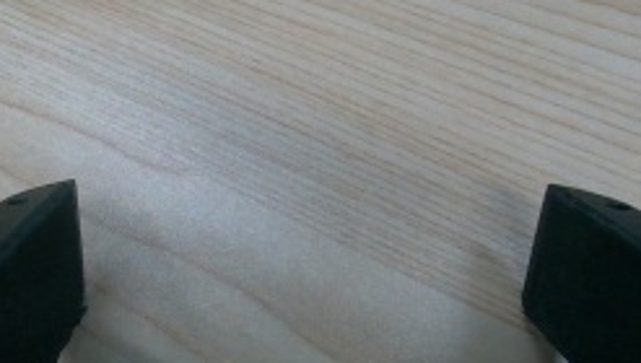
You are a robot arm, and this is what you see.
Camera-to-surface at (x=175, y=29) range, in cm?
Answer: 12.8 cm
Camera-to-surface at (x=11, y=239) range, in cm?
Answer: 6.2 cm
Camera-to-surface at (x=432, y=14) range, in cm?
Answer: 13.7 cm
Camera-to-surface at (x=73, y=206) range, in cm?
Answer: 7.9 cm
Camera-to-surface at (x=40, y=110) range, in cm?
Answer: 11.3 cm
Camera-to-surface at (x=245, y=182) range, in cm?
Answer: 11.1 cm
